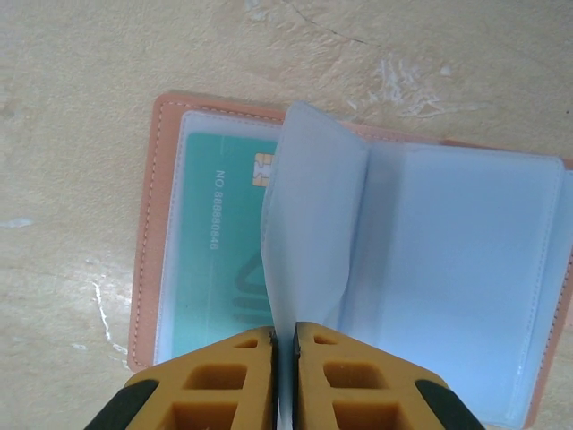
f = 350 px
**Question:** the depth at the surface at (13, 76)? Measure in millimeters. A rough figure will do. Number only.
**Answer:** 124

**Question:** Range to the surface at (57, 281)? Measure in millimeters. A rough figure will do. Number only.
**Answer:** 134

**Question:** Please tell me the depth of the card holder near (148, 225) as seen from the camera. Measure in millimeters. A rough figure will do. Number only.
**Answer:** 131

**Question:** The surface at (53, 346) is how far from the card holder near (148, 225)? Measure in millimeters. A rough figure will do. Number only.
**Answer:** 63

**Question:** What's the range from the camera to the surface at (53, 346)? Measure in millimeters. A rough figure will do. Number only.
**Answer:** 137

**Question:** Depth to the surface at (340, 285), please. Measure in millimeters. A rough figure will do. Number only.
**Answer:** 122

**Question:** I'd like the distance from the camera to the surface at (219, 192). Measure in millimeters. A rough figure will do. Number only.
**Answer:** 122

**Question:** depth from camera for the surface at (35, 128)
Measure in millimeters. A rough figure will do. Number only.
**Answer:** 127

